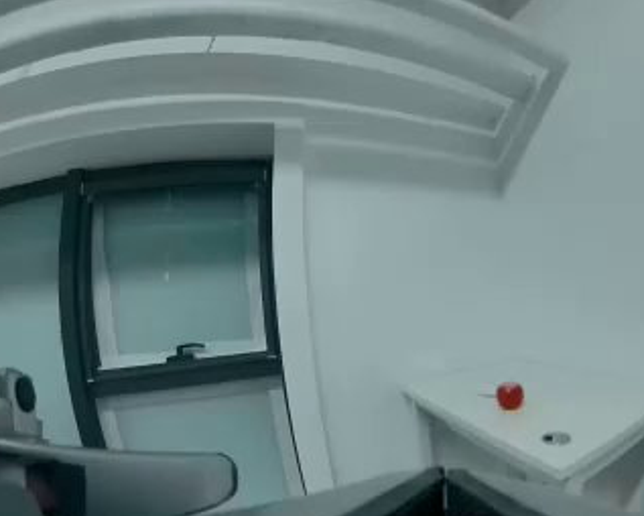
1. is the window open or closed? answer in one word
closed
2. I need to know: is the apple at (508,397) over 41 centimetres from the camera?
yes
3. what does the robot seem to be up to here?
maybe going to pick something up off the table
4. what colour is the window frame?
black or dark grey
